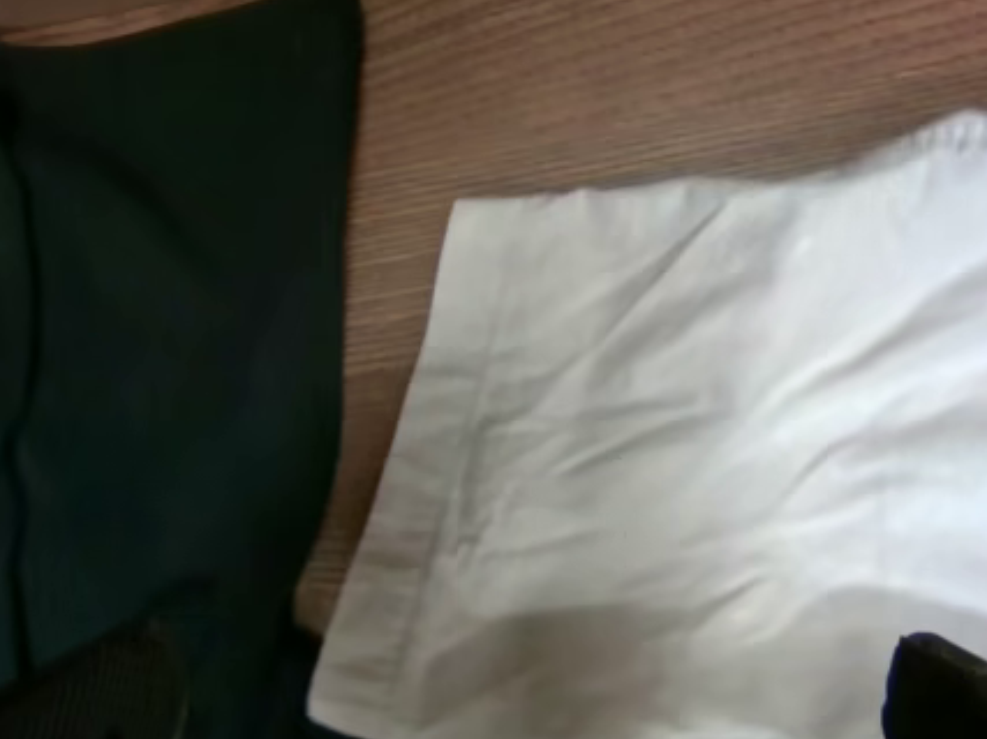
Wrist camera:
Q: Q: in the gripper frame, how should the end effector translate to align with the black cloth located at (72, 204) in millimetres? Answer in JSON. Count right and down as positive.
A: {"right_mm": -179, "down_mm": -11}
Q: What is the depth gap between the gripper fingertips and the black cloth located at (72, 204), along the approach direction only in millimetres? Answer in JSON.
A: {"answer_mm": 221}
